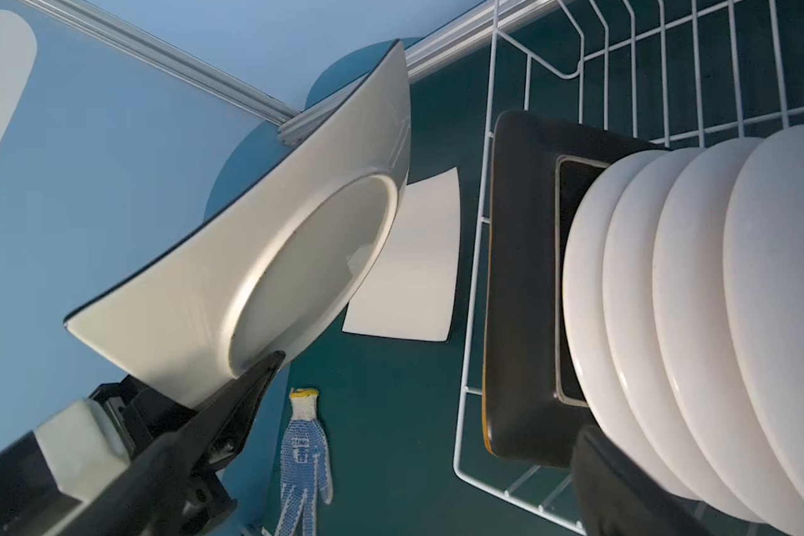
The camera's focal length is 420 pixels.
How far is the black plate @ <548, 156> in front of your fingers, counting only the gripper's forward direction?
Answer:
0.189 metres
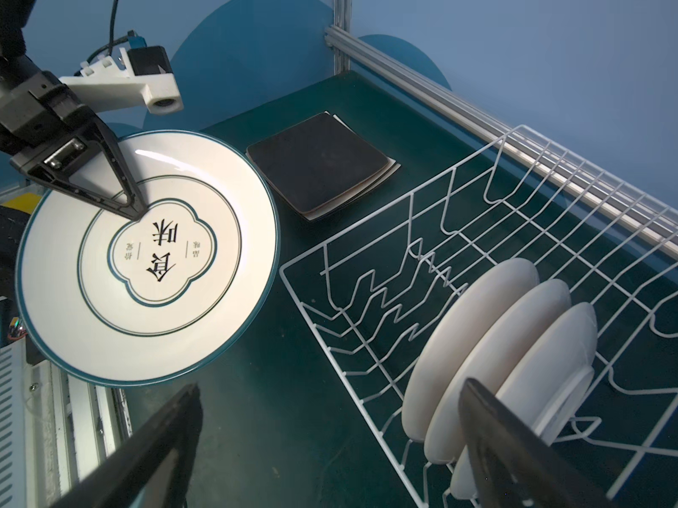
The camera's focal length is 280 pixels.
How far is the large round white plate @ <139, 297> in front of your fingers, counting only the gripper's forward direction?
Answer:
0.121 metres
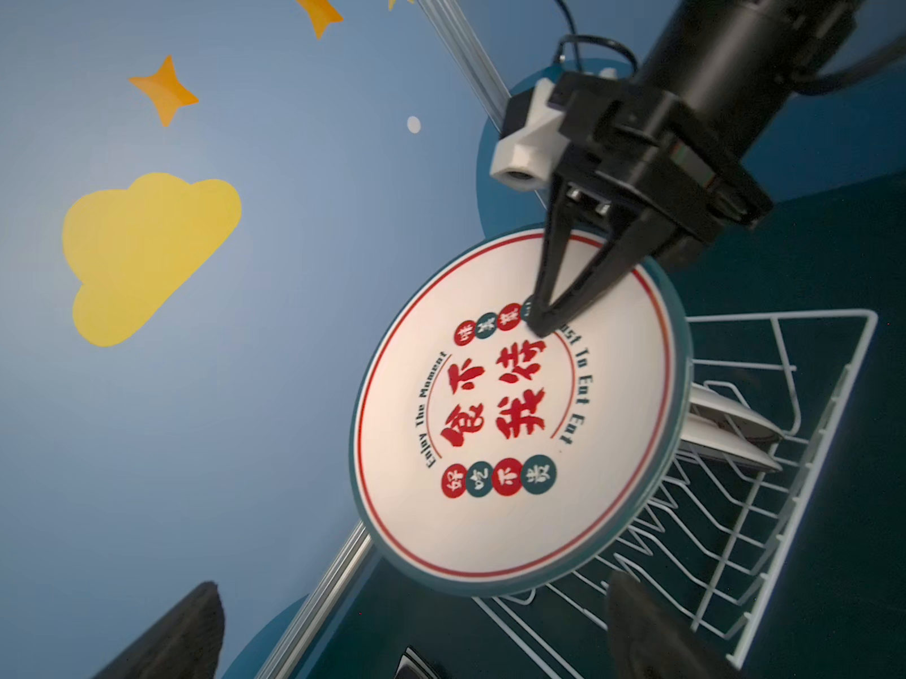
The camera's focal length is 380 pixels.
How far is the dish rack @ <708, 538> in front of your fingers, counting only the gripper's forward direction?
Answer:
0.185 metres
